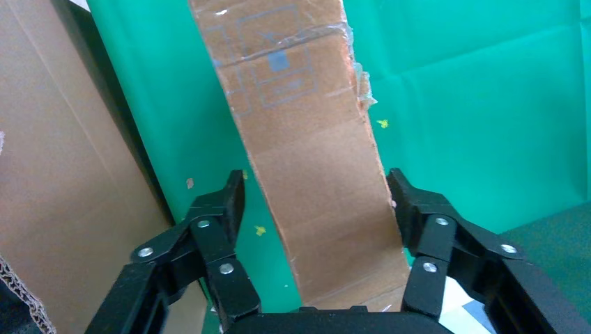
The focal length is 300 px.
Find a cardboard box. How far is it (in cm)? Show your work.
Pixel: (296, 85)
Edge pixels: (254, 169), (369, 125)
Apparent span = sqrt((369 - 254)^2 + (169 - 125)^2) = 123 px
Real span ≈ 5.0 cm
Depth = focal length * real span / apparent span = 300 * 5.0 / 123 = 12.2 cm
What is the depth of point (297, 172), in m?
0.12
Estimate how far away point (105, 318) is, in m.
0.08
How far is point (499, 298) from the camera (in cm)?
9.7
